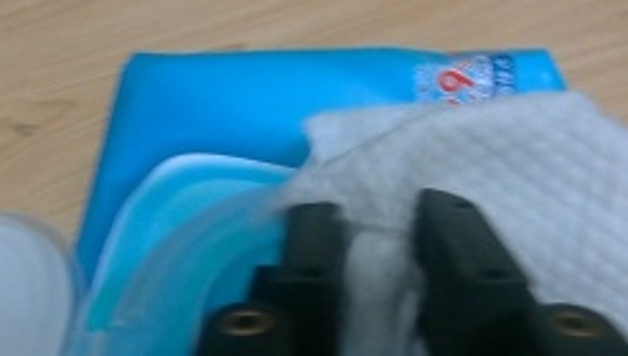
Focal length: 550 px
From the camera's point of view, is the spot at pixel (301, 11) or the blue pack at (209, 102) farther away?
the spot at pixel (301, 11)
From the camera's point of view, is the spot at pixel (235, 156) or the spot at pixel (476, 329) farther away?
the spot at pixel (235, 156)
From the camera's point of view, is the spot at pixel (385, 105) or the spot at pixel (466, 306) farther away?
the spot at pixel (385, 105)
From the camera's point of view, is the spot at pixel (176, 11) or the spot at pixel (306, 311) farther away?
the spot at pixel (176, 11)
